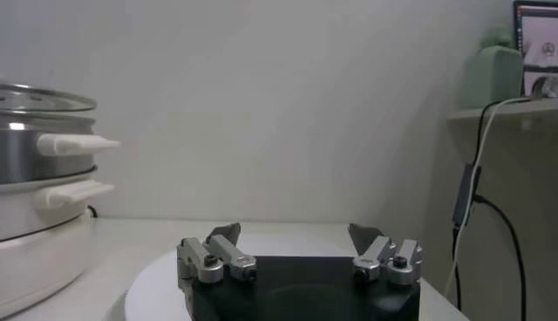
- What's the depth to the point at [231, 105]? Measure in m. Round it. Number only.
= 0.67
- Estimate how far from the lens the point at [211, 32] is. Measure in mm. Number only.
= 649
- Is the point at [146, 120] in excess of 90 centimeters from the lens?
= No.
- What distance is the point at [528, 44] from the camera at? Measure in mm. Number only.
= 658
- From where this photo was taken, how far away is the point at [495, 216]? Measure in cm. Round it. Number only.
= 74
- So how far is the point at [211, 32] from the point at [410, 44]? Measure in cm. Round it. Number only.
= 47
